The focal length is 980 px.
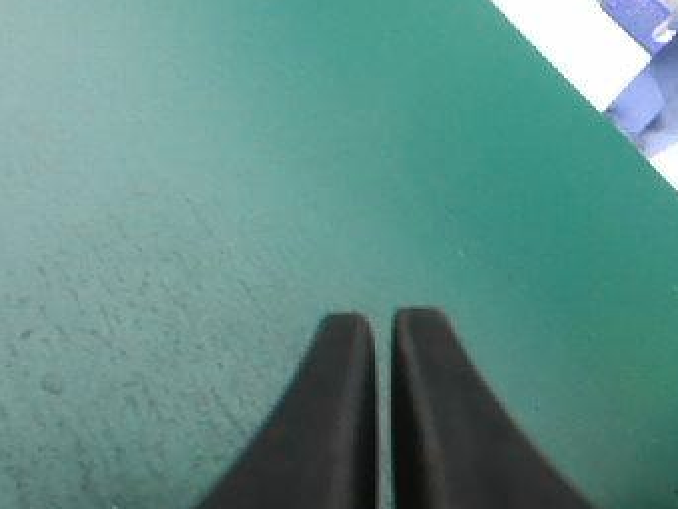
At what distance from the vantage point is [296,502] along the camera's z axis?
8.0 centimetres

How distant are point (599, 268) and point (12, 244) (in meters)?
0.410

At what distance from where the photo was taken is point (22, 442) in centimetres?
38.8

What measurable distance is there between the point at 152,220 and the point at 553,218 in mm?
324

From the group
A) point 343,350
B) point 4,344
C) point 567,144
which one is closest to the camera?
point 343,350

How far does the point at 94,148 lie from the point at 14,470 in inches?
7.05

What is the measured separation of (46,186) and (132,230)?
4.5 cm

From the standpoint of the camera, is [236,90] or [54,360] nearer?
[54,360]

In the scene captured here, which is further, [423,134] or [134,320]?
[423,134]

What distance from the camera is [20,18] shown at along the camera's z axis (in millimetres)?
536

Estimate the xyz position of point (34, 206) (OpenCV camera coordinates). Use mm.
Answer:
(-139, -23, 460)

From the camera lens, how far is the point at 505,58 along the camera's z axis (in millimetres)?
843

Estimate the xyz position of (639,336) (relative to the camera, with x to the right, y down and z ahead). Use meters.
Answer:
(0.199, 0.054, 0.664)

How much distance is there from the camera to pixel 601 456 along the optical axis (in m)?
0.564

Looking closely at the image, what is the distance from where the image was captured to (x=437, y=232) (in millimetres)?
617

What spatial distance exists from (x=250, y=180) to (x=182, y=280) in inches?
3.67

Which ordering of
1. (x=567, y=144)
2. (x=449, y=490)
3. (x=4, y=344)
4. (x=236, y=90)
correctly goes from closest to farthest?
(x=449, y=490) → (x=4, y=344) → (x=236, y=90) → (x=567, y=144)

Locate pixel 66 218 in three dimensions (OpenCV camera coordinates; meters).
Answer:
(-0.126, -0.017, 0.464)

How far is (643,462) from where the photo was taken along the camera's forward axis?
0.579 meters

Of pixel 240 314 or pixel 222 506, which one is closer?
pixel 222 506

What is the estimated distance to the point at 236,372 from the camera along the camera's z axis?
463mm

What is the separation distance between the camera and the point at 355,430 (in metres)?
0.094

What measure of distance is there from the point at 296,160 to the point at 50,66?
0.490 feet
